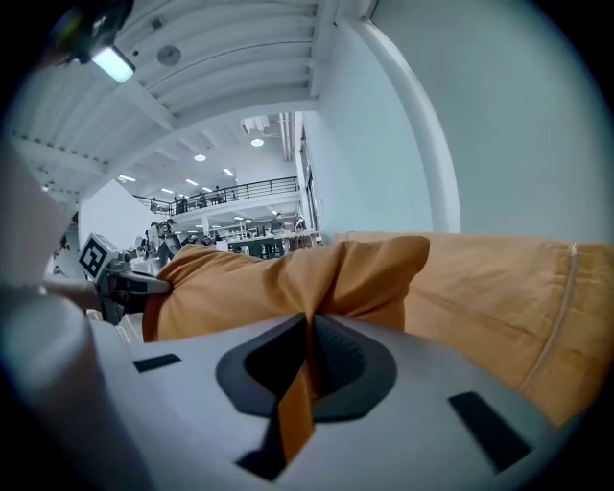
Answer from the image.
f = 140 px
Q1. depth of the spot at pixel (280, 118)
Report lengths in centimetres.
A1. 400 cm.

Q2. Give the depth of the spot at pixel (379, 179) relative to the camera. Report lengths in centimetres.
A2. 74 cm.

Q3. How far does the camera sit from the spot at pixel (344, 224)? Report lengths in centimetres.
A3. 146 cm.

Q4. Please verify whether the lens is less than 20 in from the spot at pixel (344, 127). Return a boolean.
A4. False

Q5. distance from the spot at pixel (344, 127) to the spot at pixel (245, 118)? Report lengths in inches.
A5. 54 in.

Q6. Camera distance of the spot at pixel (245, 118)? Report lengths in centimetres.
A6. 145 cm.

